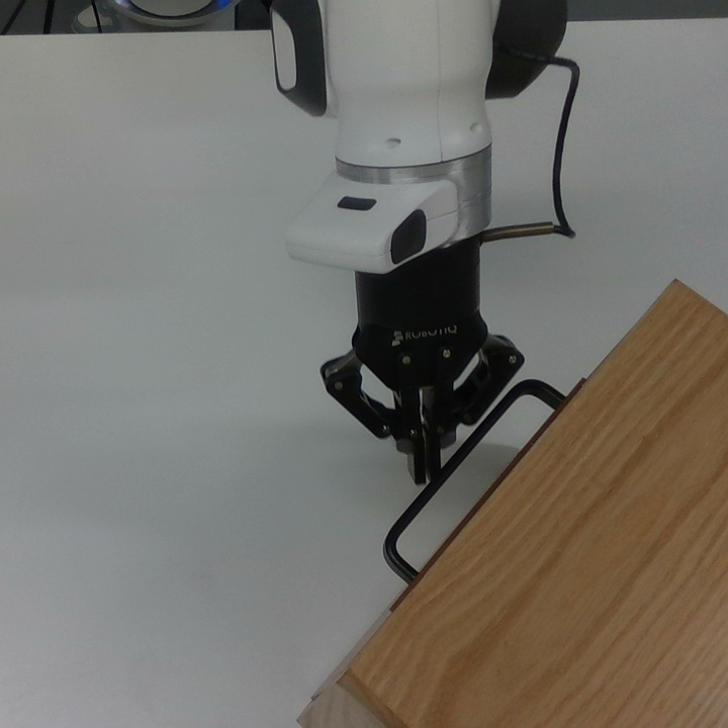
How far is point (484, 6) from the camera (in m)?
0.462
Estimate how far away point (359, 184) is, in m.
0.493
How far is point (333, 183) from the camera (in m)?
0.504
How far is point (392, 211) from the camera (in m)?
0.467
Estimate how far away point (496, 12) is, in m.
0.534
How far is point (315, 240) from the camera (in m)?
0.477
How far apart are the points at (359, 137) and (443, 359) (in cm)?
15.1
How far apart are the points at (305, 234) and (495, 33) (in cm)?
18.3
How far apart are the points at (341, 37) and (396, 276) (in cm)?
13.4
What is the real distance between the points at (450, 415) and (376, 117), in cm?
20.5
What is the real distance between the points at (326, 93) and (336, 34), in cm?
5.2
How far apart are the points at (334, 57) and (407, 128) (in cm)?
5.6
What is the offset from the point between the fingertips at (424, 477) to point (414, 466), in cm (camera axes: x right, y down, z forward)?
-0.9, -0.9, -1.4
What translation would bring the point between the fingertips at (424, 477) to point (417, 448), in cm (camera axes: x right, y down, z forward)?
-0.9, -2.2, -2.4
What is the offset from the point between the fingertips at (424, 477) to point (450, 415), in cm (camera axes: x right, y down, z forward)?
1.0, -4.5, -3.5
